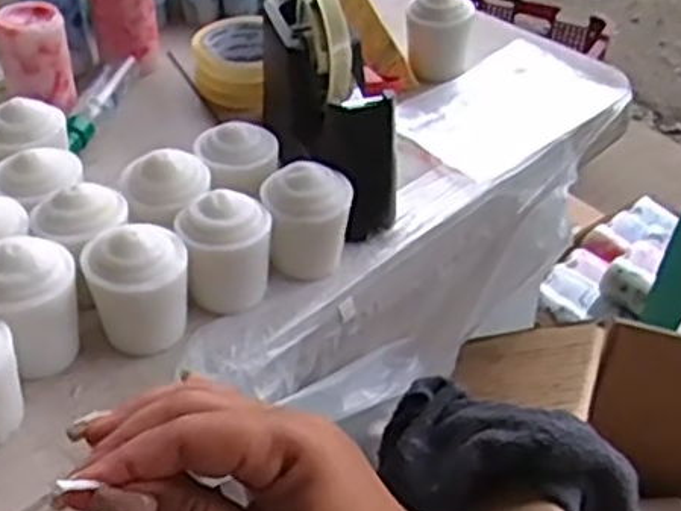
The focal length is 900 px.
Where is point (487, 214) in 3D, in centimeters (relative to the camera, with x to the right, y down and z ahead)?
(11.1, -3.1, 67.8)

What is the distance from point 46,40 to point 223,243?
0.855 ft

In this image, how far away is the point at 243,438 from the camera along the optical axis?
28.3 centimetres

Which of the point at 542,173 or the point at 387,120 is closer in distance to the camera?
the point at 387,120

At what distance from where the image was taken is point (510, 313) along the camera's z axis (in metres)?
0.757

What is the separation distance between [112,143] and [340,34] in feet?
0.740

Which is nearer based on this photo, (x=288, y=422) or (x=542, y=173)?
(x=288, y=422)

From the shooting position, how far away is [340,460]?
28.8 centimetres

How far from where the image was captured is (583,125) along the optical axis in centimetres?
74.8

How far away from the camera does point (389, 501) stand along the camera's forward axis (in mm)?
299

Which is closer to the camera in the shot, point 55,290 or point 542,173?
point 55,290

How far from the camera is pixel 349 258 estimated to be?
0.602 m

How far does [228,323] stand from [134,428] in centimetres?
25.2

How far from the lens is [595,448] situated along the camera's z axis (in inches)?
23.68

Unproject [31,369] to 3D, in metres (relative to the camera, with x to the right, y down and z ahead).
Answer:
(-0.172, 0.063, 0.498)

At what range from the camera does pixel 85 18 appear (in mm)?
785

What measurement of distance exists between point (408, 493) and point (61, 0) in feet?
1.596

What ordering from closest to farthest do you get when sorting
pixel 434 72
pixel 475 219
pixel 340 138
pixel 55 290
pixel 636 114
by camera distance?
1. pixel 55 290
2. pixel 340 138
3. pixel 475 219
4. pixel 434 72
5. pixel 636 114

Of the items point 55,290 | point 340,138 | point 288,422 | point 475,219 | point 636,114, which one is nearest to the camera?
point 288,422

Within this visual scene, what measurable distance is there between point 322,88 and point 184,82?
0.214m

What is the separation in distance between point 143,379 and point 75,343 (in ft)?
0.148

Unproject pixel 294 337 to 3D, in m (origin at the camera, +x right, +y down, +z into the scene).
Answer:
(-0.029, 0.051, 0.563)

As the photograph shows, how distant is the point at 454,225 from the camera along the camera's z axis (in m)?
0.652
